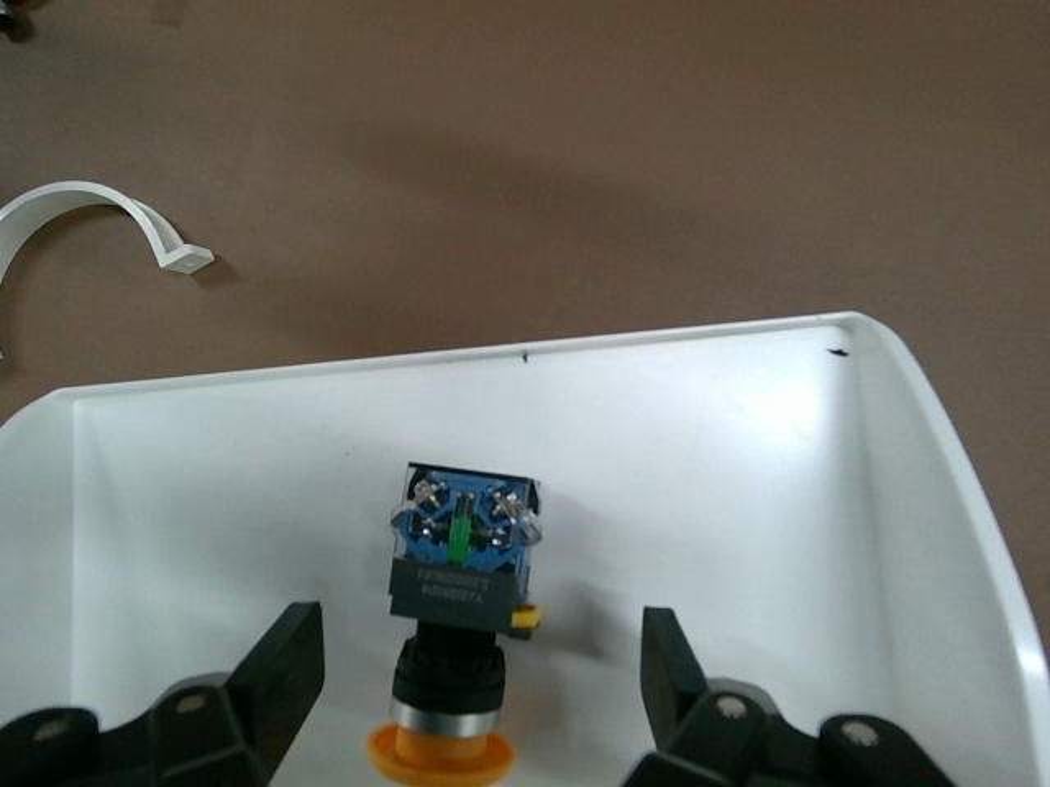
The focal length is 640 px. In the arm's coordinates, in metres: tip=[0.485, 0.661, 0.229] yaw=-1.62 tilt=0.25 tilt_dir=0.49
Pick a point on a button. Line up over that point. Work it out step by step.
Button: at (460, 599)
Spot straight below the gripper: (487, 627)
Offset right in the picture ≈ -0.006 m
Offset up in the picture ≈ 0.008 m
Picture right, in the arm's axes = (cos(yaw), sin(yaw)) = (cos(-1.62), sin(-1.62)) = (-0.049, -0.999)
Picture up, in the arm's axes = (-sin(yaw), cos(yaw)) = (0.999, -0.049)
Move = offset right × picture right + offset up × picture up = -0.006 × (-0.049, -0.999) + 0.008 × (0.999, -0.049) = (0.008, 0.006) m
New position = tip + move = (0.485, 0.661) + (0.008, 0.006) = (0.493, 0.667) m
Distance to move = √(0.008² + 0.006²) = 0.010 m
Lined up before the move (within 0.02 m)? 0.010 < 0.02, so yes
